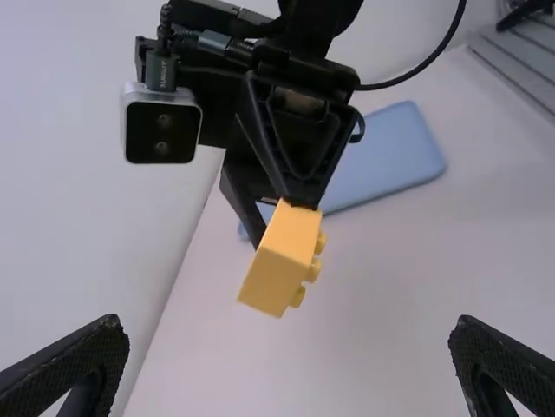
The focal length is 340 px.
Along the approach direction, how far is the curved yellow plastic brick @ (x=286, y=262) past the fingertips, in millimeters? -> Roughly 25 mm.
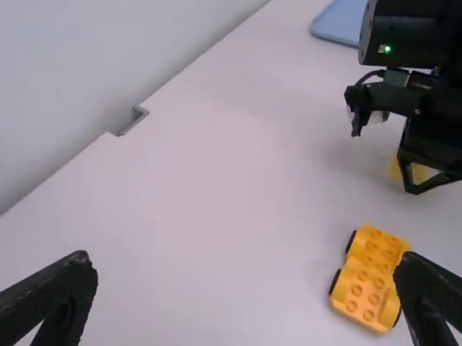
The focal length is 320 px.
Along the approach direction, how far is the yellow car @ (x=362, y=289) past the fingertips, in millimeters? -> Roughly 134 mm.
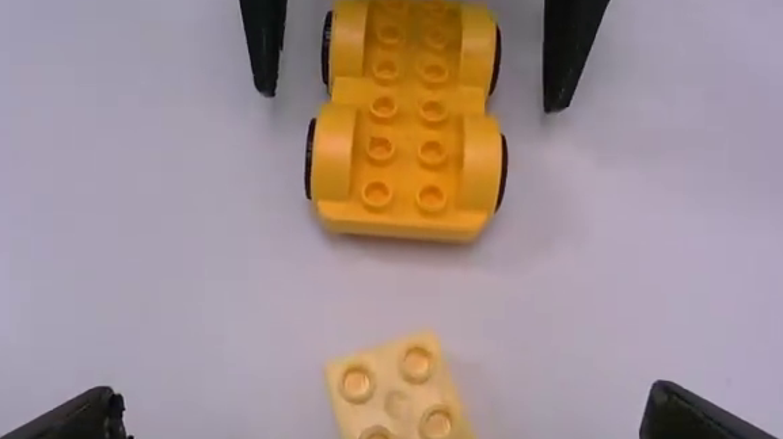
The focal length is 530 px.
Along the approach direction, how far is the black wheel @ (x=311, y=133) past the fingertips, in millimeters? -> Roughly 85 mm.
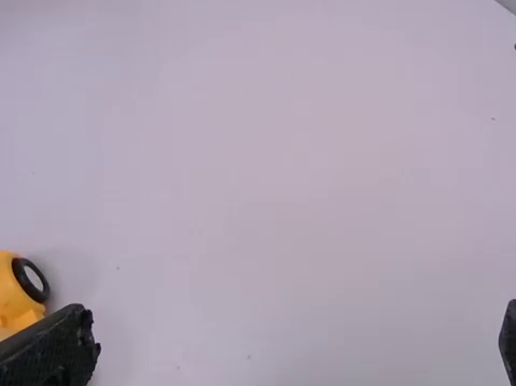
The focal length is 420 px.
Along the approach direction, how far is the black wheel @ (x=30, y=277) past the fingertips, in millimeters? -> Roughly 107 mm.
